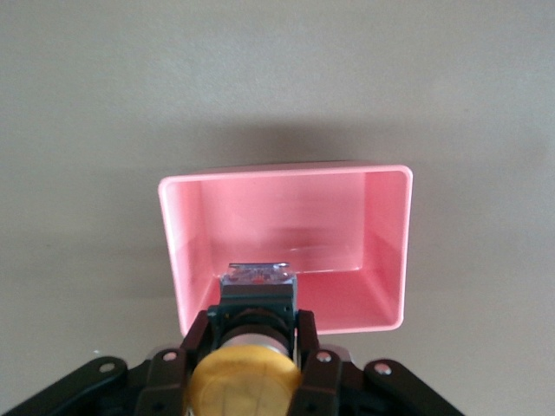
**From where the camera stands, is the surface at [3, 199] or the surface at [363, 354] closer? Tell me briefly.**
The surface at [3, 199].

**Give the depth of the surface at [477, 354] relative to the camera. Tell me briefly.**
I'd estimate 31.6 cm.

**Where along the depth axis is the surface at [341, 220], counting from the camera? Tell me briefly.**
Maybe 27.3 cm.

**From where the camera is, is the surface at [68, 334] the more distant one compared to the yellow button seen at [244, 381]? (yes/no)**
yes

